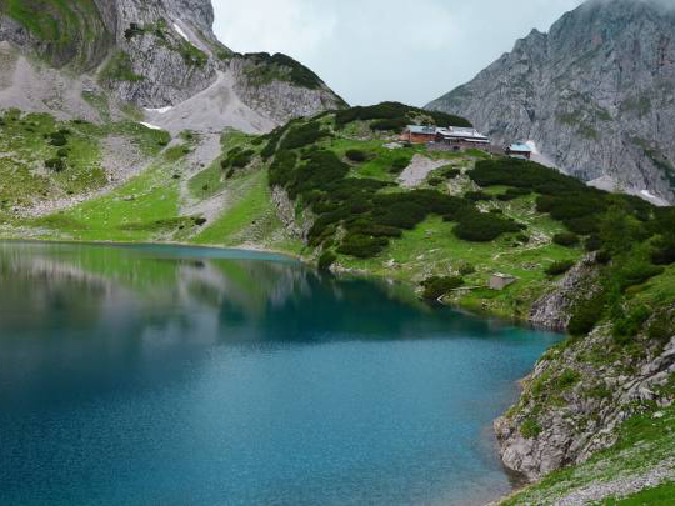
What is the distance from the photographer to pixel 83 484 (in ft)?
93.0

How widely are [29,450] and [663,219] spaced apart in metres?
56.7

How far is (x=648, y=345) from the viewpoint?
31.2 meters

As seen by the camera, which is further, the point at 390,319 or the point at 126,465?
the point at 390,319

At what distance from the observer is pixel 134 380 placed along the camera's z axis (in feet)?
143

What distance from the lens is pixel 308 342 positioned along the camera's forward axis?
5811 cm

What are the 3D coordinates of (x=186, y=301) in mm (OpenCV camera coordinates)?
(-18419, 5971, 76174)

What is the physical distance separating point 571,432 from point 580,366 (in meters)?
4.59

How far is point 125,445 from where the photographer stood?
32.8 meters

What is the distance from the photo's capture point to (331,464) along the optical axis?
31.7 metres

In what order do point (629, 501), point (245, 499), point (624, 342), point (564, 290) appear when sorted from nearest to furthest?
point (629, 501)
point (245, 499)
point (624, 342)
point (564, 290)

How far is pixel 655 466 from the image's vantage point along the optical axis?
21.0m

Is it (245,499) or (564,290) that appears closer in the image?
(245,499)

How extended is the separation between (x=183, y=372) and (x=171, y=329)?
15.5 metres

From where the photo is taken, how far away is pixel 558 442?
31.5m

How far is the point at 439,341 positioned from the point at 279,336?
50.2 ft

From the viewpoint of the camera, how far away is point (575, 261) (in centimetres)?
7693

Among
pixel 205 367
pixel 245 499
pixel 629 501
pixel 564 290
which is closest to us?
pixel 629 501

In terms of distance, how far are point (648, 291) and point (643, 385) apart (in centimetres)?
1204

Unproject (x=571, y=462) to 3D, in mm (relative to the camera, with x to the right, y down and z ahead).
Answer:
(11121, 9972, 29654)

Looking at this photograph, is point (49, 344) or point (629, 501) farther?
point (49, 344)

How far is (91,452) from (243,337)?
27.7 m

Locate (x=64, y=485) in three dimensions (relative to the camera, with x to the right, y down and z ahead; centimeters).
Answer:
(-1235, 1052, 2815)
